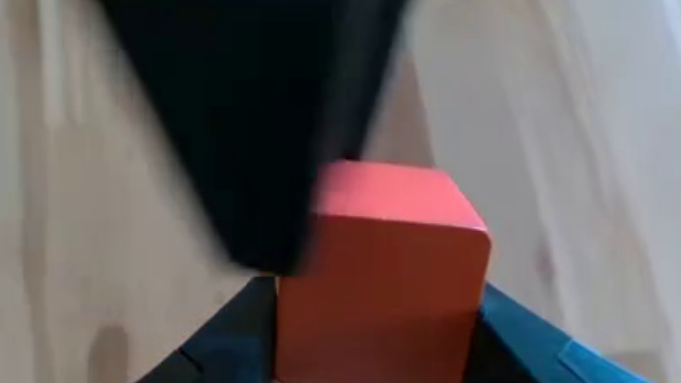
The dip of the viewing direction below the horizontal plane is 74°.
